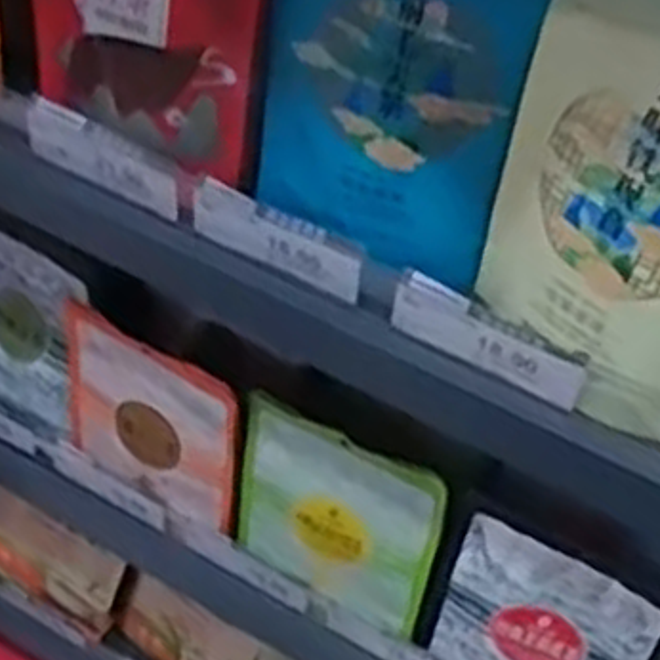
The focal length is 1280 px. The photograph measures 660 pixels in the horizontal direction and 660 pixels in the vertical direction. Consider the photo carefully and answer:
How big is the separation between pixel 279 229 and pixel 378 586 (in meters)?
0.28

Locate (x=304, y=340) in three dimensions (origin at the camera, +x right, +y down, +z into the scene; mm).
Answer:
(-17, 7, 818)

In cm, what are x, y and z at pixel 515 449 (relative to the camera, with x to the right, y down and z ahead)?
(11.2, 7.4, 79.1)

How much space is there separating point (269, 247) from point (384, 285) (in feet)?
0.21

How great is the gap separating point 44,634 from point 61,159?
0.55 meters

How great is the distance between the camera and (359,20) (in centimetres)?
61.7

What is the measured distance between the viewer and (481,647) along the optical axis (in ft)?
2.65

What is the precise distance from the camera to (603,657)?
762 millimetres

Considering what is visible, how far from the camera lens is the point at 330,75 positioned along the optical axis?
0.65 metres

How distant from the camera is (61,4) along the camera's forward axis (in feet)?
2.27

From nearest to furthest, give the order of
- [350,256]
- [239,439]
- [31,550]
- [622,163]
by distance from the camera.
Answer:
[622,163], [350,256], [239,439], [31,550]

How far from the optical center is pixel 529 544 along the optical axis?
29.29 inches

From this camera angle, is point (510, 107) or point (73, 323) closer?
point (510, 107)

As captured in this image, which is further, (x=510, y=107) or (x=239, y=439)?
(x=239, y=439)

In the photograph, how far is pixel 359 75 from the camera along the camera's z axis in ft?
2.08

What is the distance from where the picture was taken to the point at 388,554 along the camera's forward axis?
31.89 inches

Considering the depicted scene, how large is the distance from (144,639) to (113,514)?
7.71 inches

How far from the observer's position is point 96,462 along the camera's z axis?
906 mm

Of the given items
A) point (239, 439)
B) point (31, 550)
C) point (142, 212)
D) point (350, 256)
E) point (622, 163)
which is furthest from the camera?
point (31, 550)

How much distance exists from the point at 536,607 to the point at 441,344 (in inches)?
7.98

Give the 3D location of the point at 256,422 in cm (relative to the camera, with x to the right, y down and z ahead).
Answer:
(-4.6, 5.8, 79.6)

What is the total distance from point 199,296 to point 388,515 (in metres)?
0.18
